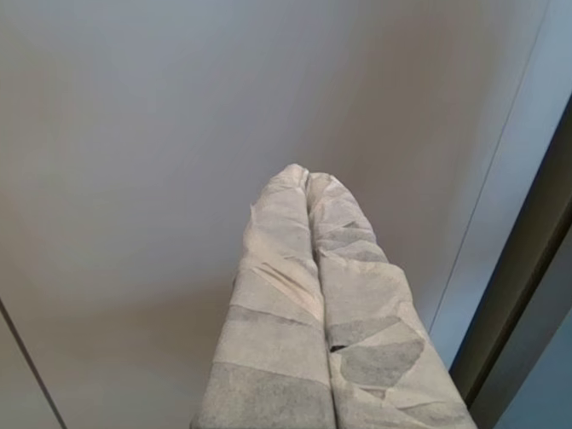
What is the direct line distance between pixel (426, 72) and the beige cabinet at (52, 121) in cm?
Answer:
Approx. 27.9 centimeters.
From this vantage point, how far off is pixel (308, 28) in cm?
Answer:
Approx. 37.6 centimeters.
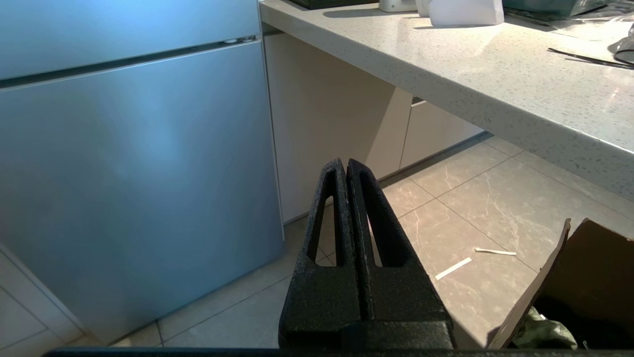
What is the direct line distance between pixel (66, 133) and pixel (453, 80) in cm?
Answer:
Approx. 67.1 centimeters.
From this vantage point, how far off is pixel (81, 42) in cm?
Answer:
Approx. 54.1 centimeters.
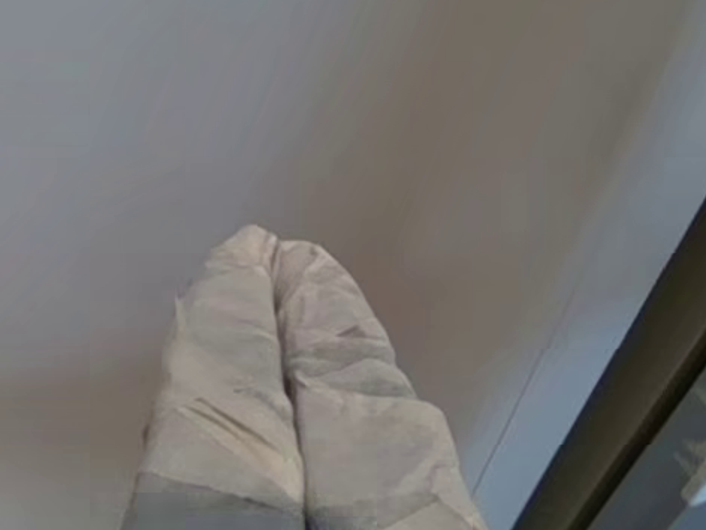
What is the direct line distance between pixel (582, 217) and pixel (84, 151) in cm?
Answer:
Approx. 28.5 centimeters.
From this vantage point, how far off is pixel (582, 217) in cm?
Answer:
Approx. 54.0 centimeters.
